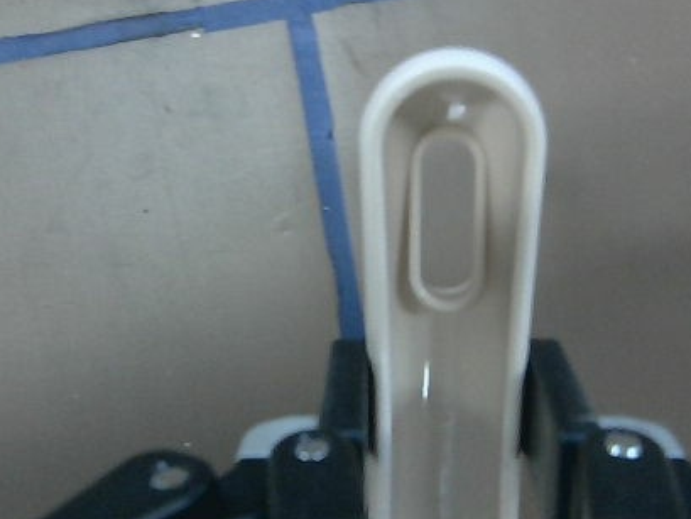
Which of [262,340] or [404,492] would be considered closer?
[404,492]

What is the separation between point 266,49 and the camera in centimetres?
29.4

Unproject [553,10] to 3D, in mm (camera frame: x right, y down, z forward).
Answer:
(75, -89, 273)

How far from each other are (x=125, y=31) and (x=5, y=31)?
0.05 m

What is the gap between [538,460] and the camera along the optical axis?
0.449 feet

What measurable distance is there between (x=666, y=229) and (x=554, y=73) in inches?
2.72

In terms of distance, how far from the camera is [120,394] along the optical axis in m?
0.32

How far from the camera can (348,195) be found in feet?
0.97

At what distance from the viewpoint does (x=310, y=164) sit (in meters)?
0.30

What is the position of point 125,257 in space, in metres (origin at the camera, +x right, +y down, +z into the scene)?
(-0.087, -0.001, 0.315)

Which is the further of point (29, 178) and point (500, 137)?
point (29, 178)

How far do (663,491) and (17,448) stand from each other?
0.30m

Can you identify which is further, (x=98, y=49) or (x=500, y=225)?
(x=98, y=49)

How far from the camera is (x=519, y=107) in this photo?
0.14 meters

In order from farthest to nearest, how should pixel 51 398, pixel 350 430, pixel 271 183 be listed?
pixel 51 398
pixel 271 183
pixel 350 430

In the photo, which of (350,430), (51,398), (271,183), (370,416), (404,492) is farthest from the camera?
(51,398)

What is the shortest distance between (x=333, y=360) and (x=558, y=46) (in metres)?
0.18

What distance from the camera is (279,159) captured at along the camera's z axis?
29.8 cm

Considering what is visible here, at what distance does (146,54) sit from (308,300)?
114mm

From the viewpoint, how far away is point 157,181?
308 mm

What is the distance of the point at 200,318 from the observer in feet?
1.02

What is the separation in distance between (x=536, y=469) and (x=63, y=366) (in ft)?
0.78

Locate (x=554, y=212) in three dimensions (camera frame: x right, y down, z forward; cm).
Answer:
(7.7, -1.7, 28.2)
